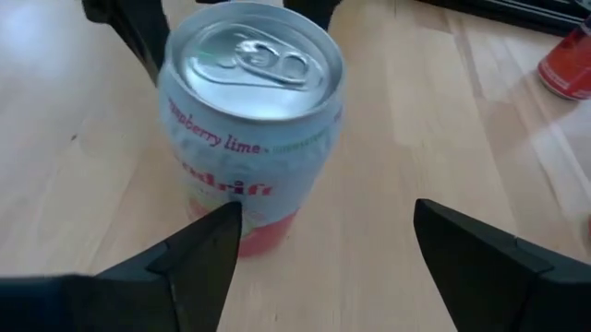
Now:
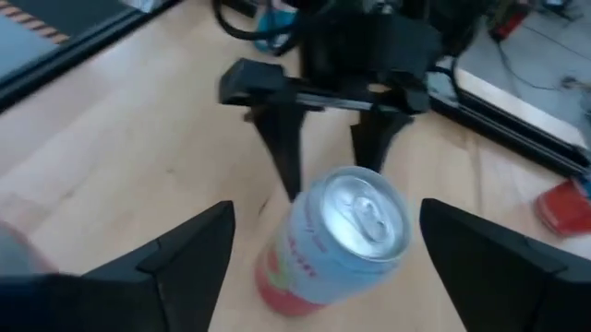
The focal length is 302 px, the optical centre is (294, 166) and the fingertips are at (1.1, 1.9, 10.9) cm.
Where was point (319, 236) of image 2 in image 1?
[233, 139]
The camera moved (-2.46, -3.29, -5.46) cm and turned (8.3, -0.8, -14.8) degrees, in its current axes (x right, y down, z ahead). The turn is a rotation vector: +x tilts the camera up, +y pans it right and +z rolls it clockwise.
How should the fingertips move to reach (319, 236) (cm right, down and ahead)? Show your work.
In image 1: (233, 139)
Lens distortion: small
With the camera's turn undone = (233, 139) rotated by (-8.3, 0.8, 14.8) degrees = (241, 168)
Shift in x = 241 − 319 = -78 px
Pixels from centre = 241 − 294 = -53 px
Depth = (focal length × move right − pixels from centre × move ahead) / shift = (302 × (-2.46) − (-53) × (-5.46)) / (-78) = (-742.92 − 289.38) / (-78) = -1032.3 / (-78) = 13.2 cm
Right of the camera = (x − centre x) × depth / focal length = (319 − 294) × 13.2 / 302 = 1.1 cm
Down from the camera = (y − centre y) × depth / focal length = (236 − 166) × 13.2 / 302 = 3.1 cm
Offset = (right, down, depth) − fingertips = (1.1, 3.1, 13.2) − (1.1, 1.9, 10.9) = (0.0, 1.2, 2.3) cm
Would closing now pinch that exact spot? no
